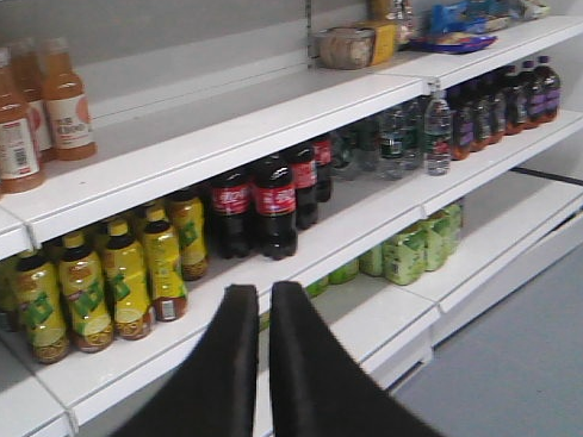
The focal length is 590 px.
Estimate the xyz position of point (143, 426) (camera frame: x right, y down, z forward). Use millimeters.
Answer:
(-17, 24, 70)

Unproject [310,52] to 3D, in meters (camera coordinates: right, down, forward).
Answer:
(0.049, -0.427, 1.504)

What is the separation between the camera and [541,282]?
6.113ft

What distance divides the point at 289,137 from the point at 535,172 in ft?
5.36

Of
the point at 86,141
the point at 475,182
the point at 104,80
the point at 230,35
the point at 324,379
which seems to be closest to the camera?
the point at 324,379

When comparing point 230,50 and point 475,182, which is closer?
point 230,50

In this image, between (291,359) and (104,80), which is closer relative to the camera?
(291,359)

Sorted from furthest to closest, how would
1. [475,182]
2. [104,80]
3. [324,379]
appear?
[475,182], [104,80], [324,379]

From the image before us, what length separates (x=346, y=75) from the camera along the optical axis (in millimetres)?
1388

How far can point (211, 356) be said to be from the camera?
89 millimetres

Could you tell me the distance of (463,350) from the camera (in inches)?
63.09

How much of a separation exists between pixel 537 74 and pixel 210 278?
1244 mm

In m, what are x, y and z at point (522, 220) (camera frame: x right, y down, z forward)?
(0.700, 0.005, 1.854)

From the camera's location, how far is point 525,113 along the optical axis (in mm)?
1802

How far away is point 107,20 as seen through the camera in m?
1.08

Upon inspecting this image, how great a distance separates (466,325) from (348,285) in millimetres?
366

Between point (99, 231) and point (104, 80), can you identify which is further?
point (104, 80)

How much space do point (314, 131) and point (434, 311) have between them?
25.18 inches

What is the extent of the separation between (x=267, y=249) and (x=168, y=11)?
52.8cm

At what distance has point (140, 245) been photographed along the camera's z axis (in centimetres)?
97.9

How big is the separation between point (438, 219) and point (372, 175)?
0.20m

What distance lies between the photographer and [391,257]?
1.54 meters

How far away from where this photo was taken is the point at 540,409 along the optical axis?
4.625ft
